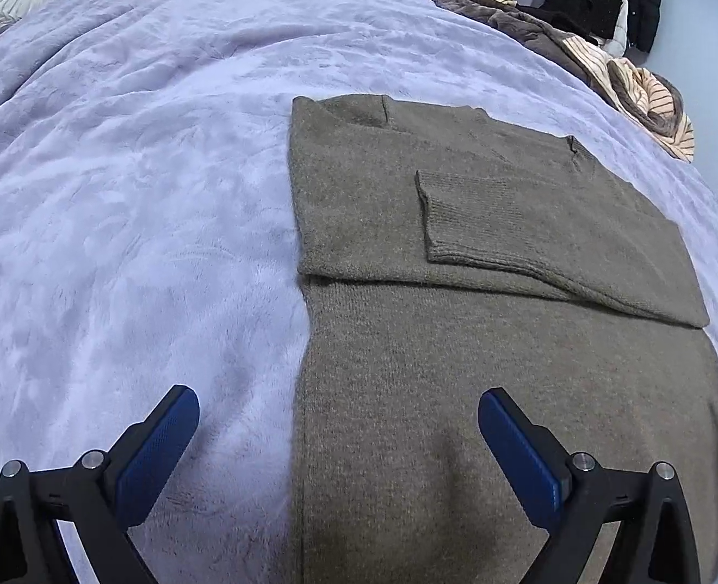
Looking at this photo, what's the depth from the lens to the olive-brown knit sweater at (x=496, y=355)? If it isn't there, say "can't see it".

Roughly 6.3in from the viewpoint.

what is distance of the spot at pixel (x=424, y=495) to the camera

4.7in, roughly.

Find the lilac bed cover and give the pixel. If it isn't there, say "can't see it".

(x=88, y=220)

